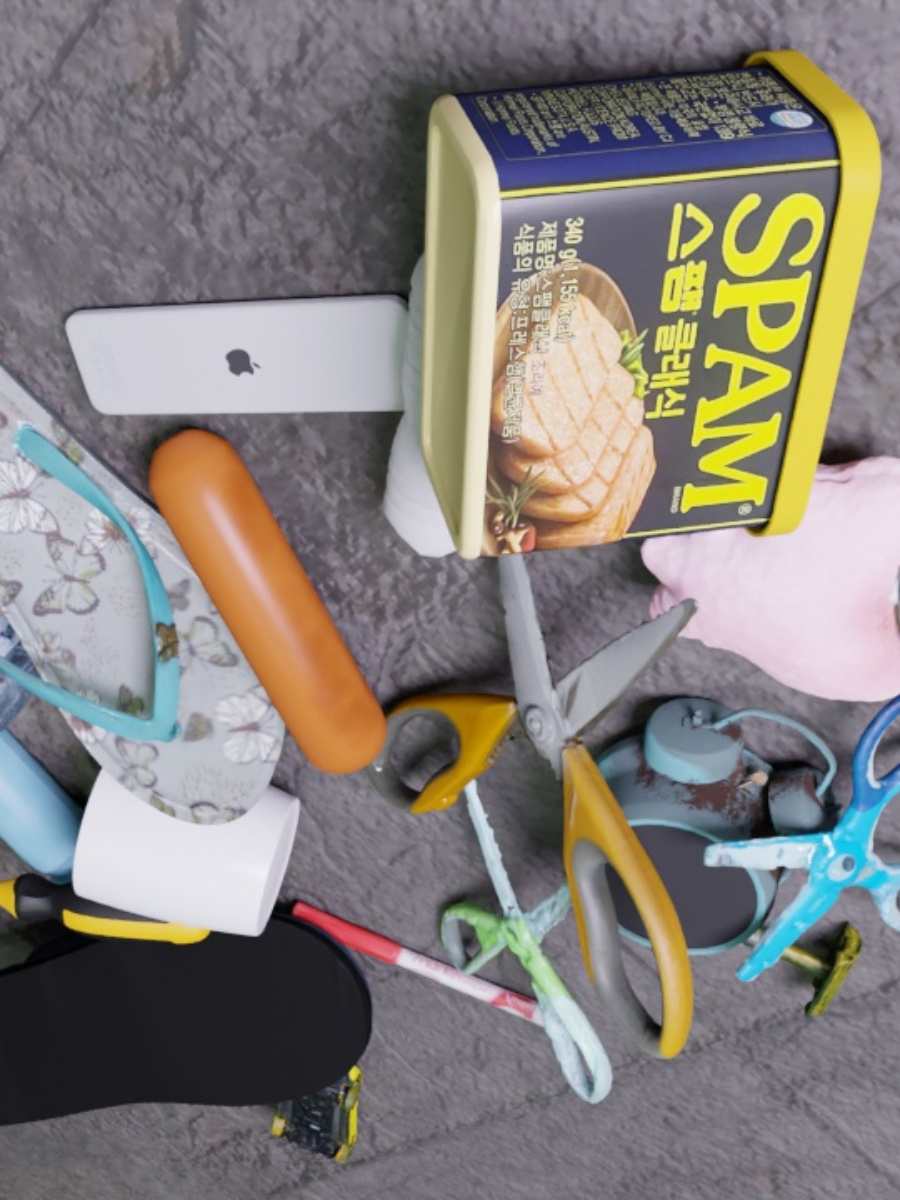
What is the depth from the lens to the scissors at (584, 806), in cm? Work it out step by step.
Edge pixels: (673, 608), (673, 1057)
Physical span parallel to the image plane ≈ 17.3 cm
Span in pixels = 1057 - 608 = 449 px
Focal length ≈ 1530 px
Distance = focal length × physical span / span in pixels = 1530 × 17.3 / 449 = 59.0 cm
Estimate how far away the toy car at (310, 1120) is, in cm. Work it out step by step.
Edge pixels: (349, 1069), (348, 1158)
Physical span parallel to the image plane ≈ 5.1 cm
Span in pixels = √((349 - 348)² + (1158 - 1069)²) = 89 px
Distance = focal length × physical span / span in pixels = 1530 × 5.1 / 89 = 87.7 cm
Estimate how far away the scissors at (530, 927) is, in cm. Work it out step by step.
Edge pixels: (475, 780), (598, 1101)
Physical span parallel to the image plane ≈ 15.1 cm
Span in pixels = √((598 - 475)² + (1101 - 780)²) = 344 px
Distance = focal length × physical span / span in pixels = 1530 × 15.1 / 344 = 67.2 cm
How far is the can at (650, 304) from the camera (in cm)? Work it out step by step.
Edge pixels: (647, 76), (647, 538)
Physical span parallel to the image plane ≈ 13.6 cm
Span in pixels = 538 - 76 = 462 px
Distance = focal length × physical span / span in pixels = 1530 × 13.6 / 462 = 45.0 cm
